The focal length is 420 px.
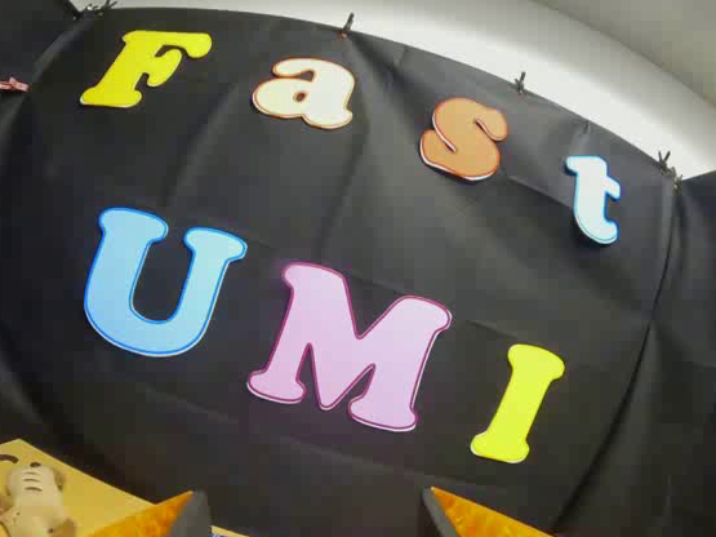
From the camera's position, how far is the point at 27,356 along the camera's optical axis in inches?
30.45

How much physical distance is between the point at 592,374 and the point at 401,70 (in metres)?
0.995

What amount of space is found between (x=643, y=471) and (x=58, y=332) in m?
1.532

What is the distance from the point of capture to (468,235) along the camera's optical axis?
0.919 metres

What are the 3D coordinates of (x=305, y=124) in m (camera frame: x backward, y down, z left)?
(-0.946, -0.394, 0.117)

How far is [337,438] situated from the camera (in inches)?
31.35

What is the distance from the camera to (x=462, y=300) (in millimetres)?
885

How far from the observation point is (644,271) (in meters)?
0.951

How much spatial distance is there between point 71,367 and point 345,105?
957 millimetres

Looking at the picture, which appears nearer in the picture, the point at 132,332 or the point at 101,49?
the point at 132,332

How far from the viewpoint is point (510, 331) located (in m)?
0.883

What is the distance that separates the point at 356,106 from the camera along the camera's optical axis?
96.8cm

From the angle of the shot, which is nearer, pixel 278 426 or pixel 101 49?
pixel 278 426

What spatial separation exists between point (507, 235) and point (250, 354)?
641mm

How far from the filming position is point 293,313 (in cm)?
84.4

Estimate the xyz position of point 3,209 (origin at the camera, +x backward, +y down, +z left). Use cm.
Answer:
(-84.0, -23.0, 94.0)

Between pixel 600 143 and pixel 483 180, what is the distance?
44.8 centimetres

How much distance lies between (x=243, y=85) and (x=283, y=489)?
43.17 inches

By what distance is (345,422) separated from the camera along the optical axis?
805 millimetres

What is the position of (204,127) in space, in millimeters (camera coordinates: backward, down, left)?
(-925, -403, 357)
